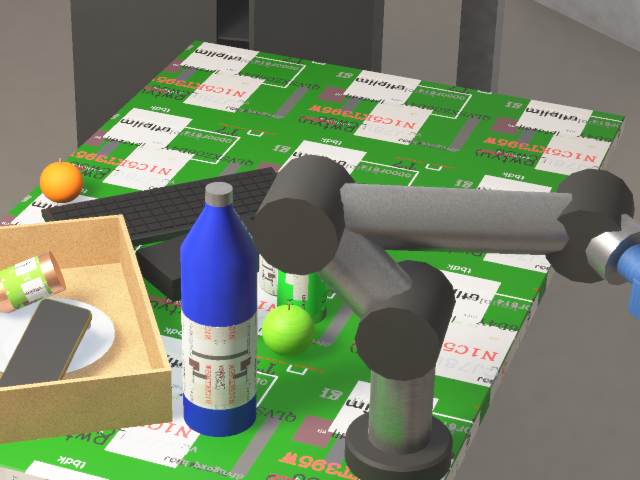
The bottle at x=219, y=319 appears at a camera distance of 1.97 m.
In camera coordinates, the spot at pixel x=347, y=335 has a depth of 2.25 m.
Straight-line distance, the phone at x=47, y=344 to the bottle at x=219, y=319: 0.27 m.
The estimated distance from the spot at pixel x=24, y=241 to the spot at pixel x=347, y=335 is 0.46 m.
